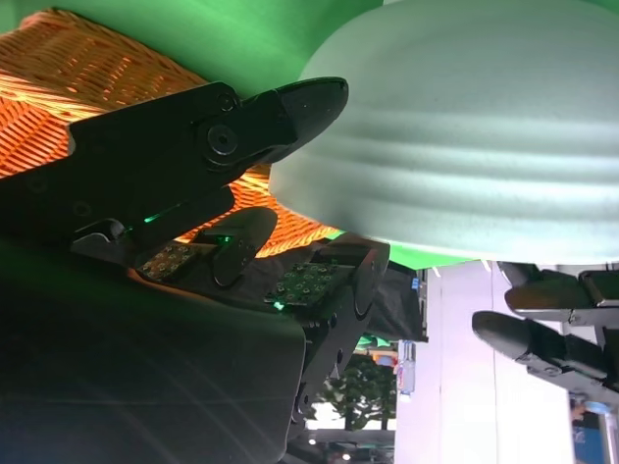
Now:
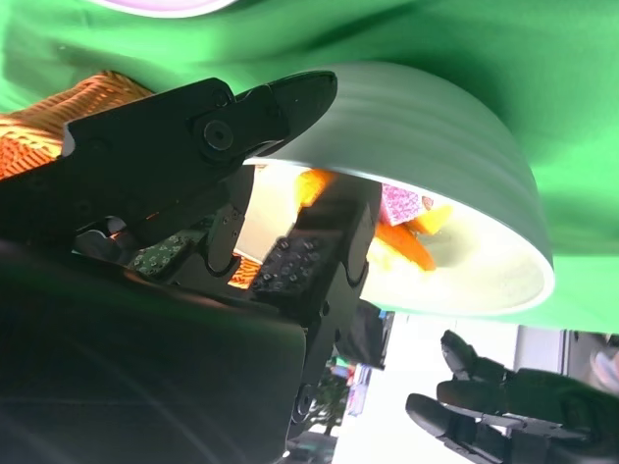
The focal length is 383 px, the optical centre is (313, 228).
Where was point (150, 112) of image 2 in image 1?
on the gripper
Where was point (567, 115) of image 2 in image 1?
out of view
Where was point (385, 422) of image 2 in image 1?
[439, 402]
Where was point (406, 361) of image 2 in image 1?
[449, 336]
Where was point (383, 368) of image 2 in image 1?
[426, 341]
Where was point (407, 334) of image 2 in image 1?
[444, 309]
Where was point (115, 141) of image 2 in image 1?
on the gripper
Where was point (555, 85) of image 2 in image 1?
out of view
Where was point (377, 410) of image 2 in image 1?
[429, 392]
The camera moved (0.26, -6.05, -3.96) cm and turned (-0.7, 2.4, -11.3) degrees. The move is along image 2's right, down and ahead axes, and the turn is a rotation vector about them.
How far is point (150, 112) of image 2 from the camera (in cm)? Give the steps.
In image 1: it moves with the camera, so can't triangulate
Depth ~ 7.0 cm
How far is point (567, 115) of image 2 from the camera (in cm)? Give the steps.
In image 1: out of view, so can't triangulate
Depth ~ 20.1 cm
